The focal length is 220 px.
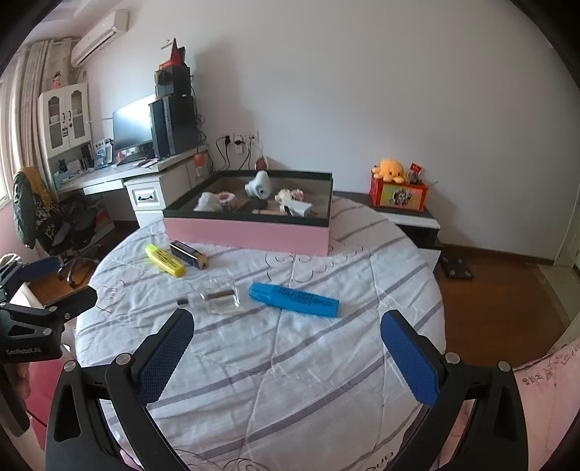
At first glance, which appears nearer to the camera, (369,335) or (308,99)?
(369,335)

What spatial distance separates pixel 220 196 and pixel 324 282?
0.29 meters

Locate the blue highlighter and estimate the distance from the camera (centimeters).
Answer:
(293, 300), 23.2 centimeters

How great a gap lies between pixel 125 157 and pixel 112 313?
5.970 feet

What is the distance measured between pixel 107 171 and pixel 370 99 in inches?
71.54

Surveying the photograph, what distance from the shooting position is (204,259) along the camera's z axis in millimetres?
298

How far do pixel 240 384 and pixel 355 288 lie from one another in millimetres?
169

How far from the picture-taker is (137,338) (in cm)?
19.4

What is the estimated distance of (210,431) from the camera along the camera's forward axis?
0.12 meters

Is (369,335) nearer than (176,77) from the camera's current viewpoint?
Yes

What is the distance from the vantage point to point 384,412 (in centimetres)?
13.2

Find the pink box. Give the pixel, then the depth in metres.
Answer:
(250, 232), 0.320 metres

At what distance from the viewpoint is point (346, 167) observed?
1.29m

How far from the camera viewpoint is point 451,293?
1.10 metres

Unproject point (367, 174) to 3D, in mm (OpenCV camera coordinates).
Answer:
(517, -463, 1290)

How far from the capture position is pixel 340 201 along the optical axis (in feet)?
1.55

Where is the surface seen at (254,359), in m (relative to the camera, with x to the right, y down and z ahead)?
(-0.028, 0.102, 0.185)

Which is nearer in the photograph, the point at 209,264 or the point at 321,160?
the point at 209,264

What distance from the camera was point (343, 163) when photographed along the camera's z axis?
4.209ft
